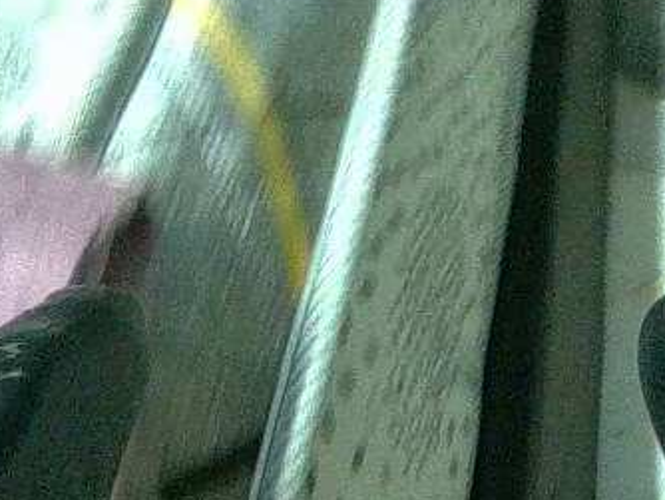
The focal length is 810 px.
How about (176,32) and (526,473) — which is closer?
(176,32)

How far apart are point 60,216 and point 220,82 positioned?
0.202 ft

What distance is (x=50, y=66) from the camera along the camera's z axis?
178 mm

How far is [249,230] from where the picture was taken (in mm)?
176

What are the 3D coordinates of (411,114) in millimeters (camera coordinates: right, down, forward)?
(23, -40, 241)

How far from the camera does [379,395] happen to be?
0.212 meters

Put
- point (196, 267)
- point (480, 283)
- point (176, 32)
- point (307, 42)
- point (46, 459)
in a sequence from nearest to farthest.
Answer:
point (46, 459)
point (196, 267)
point (176, 32)
point (307, 42)
point (480, 283)

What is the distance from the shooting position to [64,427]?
7.6 centimetres

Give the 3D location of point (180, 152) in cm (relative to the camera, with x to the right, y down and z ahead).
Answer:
(-3.1, -2.0, 16.6)

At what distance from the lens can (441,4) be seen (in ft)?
0.913

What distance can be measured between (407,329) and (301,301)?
5.9 centimetres

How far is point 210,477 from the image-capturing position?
0.155m

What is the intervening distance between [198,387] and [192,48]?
3.01 inches

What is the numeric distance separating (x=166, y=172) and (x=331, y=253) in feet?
0.151

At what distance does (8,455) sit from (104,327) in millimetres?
27

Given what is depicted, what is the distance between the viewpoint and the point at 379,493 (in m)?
0.213

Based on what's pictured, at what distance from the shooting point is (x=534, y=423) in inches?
13.57

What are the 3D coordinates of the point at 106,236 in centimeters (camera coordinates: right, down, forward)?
(-3.7, -0.2, 13.5)

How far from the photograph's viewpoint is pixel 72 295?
0.313ft

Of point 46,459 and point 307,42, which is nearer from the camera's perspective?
point 46,459

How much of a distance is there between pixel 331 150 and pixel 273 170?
0.026 metres

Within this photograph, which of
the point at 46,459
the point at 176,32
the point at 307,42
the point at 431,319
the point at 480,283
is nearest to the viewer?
the point at 46,459

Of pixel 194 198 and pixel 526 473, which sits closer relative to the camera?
pixel 194 198
